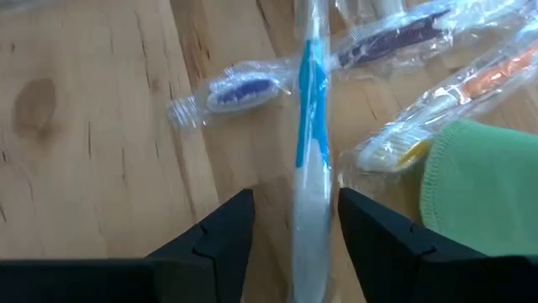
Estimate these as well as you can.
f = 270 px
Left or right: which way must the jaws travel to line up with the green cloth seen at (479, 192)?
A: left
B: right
B
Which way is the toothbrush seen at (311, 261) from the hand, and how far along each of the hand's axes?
Right by 0 cm, down by 1 cm, back by 2 cm
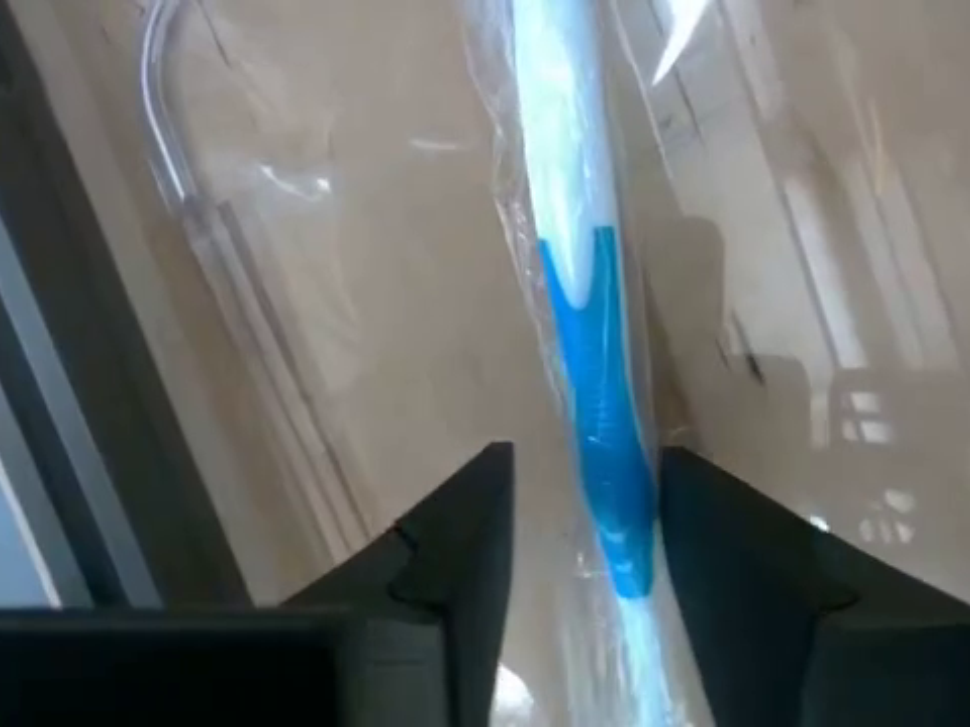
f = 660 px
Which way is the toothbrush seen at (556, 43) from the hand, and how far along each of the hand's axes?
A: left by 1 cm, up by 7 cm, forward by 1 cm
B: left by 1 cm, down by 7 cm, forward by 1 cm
A
